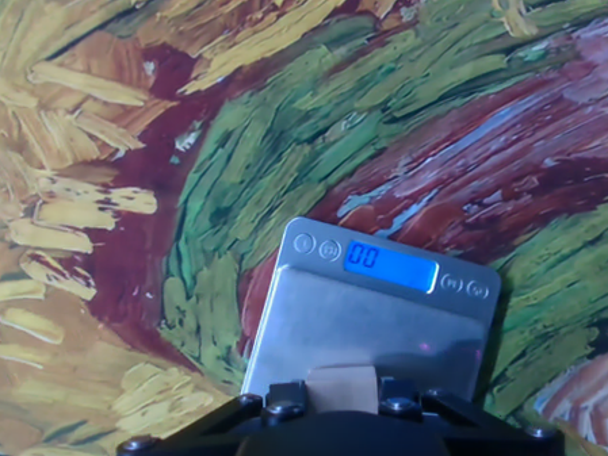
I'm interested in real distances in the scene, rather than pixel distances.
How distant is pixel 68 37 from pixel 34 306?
0.435ft

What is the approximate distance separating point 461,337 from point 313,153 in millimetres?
113

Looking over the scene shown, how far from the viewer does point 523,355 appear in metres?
0.29

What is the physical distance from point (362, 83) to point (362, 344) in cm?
12.6

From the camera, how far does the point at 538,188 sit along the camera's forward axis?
28.9 centimetres

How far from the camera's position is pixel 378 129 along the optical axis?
29.6 centimetres

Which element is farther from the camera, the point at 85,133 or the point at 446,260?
the point at 85,133

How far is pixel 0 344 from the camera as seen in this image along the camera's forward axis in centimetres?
31.3

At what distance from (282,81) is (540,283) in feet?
0.52

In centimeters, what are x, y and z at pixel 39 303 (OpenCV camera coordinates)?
(-12.8, 3.7, 31.1)

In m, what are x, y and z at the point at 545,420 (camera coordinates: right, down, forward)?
(0.115, 0.092, 0.287)

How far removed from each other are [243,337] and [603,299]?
0.17 meters

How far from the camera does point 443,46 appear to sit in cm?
29.3

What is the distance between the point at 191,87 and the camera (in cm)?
30.4

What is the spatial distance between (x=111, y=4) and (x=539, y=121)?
21.6 centimetres

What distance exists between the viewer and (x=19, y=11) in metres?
0.31

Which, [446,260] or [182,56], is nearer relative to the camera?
[446,260]

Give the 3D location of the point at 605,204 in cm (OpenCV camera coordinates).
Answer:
(14.6, -1.1, 28.6)

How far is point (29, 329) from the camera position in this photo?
12.27 inches

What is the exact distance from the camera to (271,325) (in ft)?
0.94

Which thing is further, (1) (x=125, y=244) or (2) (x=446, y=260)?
(1) (x=125, y=244)
